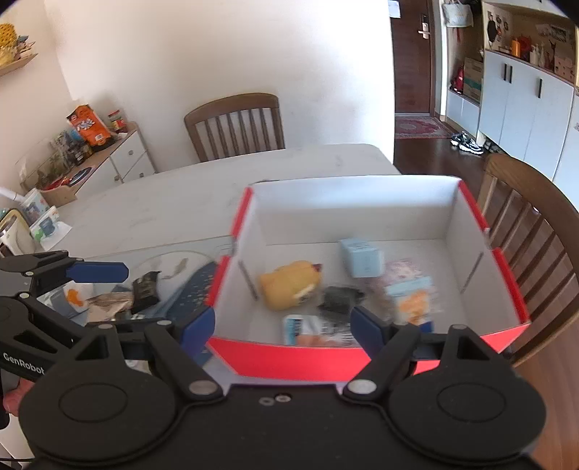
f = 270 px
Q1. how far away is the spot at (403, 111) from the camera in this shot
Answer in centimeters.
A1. Its depth is about 252.8 centimeters.

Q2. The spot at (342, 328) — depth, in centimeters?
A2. Depth: 28.6 centimeters.

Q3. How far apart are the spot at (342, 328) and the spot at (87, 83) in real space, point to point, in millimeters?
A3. About 1567 millimeters apart.

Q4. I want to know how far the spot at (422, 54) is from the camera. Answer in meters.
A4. Approximately 2.030 meters.

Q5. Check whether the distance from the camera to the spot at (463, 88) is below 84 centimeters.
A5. No

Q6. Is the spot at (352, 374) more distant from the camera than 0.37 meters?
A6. No

